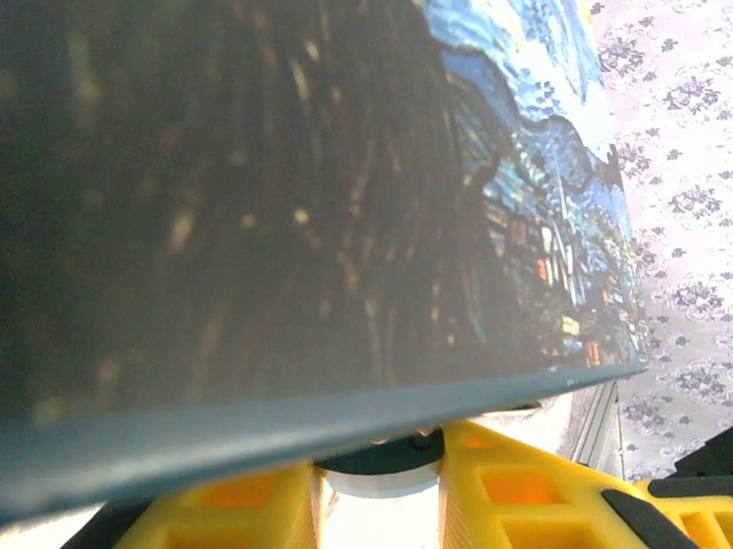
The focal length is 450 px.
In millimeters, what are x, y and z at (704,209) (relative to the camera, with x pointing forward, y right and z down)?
(504, 378, -74)

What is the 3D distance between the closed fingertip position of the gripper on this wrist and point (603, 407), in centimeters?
55.0

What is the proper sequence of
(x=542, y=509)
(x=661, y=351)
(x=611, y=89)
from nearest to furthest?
1. (x=542, y=509)
2. (x=611, y=89)
3. (x=661, y=351)

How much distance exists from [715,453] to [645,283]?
44.5 cm

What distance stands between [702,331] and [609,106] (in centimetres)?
29.6

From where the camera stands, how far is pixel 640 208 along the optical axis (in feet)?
1.772

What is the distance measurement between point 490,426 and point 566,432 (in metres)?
0.180

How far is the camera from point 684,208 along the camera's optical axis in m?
0.514

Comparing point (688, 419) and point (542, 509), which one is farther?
point (688, 419)

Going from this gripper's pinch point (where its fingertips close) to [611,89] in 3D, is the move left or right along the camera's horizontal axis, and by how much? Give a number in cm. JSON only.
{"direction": "right", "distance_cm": 27.7}

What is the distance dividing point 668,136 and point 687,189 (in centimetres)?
6.4

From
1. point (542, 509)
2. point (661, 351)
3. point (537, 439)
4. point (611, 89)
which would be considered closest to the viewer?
point (542, 509)

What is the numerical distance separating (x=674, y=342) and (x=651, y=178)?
21.2cm

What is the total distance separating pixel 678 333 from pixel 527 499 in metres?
0.610

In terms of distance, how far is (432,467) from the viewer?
8.2cm

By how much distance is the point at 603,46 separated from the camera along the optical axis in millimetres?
508

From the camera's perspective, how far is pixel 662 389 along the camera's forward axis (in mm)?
594

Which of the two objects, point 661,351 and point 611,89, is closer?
point 611,89

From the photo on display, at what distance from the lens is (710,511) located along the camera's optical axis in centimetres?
13.9

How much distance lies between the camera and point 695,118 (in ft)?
1.583

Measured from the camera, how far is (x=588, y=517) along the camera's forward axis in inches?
2.24

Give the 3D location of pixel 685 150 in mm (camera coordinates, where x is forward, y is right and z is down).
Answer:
(496, 350, -140)

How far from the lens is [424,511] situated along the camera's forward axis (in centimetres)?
21.1

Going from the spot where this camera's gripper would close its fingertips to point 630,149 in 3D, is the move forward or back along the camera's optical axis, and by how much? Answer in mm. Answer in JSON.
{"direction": "forward", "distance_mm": 433}

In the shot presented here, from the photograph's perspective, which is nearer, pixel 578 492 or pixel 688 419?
pixel 578 492

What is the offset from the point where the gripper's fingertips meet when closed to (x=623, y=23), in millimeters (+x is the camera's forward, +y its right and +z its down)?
(398, 277, -313)

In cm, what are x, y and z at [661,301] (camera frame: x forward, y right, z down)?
(56.0, 36.4, 3.3)
